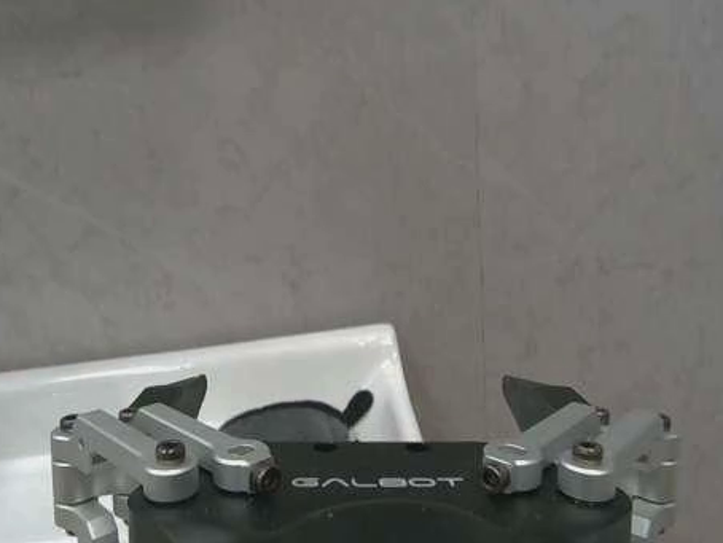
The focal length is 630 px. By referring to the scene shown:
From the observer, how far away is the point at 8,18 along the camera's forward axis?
1.334ft

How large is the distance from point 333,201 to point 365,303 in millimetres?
95

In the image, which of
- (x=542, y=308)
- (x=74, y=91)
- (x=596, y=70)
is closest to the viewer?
(x=74, y=91)

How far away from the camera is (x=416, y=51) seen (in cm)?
45.7

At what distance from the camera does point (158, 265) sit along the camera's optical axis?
49.1 centimetres

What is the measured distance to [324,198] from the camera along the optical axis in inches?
19.30

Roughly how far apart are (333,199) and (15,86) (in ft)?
0.813

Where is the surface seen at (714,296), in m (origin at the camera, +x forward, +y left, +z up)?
(0.576, -0.317, -0.022)

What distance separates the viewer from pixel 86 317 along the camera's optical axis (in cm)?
49.9

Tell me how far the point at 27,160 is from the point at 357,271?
0.269 meters

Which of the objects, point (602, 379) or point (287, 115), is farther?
point (602, 379)

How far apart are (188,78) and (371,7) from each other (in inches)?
5.62

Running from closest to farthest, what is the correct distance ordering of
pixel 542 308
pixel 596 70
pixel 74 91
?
1. pixel 74 91
2. pixel 596 70
3. pixel 542 308

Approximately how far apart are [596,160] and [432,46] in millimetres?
166

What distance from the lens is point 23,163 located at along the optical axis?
44.5 centimetres

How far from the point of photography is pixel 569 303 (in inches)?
22.02

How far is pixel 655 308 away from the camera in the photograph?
0.573 meters

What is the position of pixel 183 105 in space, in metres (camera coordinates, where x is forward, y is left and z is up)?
(0.447, 0.132, 0.123)

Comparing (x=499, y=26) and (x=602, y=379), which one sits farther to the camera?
(x=602, y=379)

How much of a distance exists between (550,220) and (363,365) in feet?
0.644

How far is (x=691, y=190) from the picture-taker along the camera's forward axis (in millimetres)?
533

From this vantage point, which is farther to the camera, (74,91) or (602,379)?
(602,379)

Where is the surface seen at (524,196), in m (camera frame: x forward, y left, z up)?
(0.514, -0.133, 0.062)
